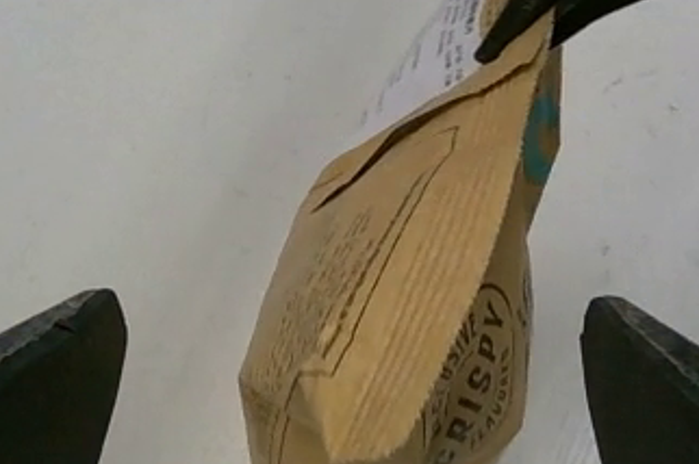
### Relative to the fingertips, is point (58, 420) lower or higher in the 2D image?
lower

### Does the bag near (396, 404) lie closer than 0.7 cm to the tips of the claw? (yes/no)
no

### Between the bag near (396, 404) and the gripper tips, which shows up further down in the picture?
the bag near (396, 404)

